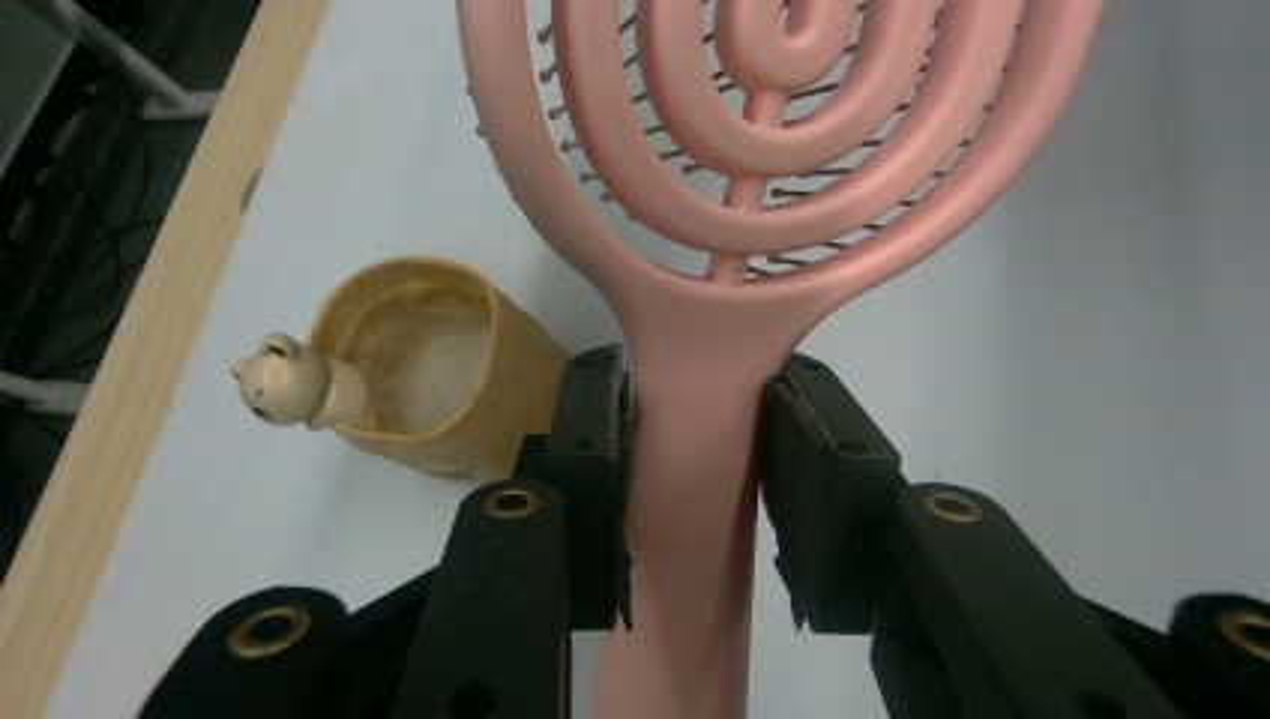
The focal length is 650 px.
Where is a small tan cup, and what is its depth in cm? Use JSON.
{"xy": [426, 366], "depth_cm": 26.8}
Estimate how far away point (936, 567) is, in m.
0.061
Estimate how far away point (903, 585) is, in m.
0.067
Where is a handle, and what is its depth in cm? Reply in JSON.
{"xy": [696, 495], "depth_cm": 8.8}
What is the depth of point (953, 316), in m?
0.247
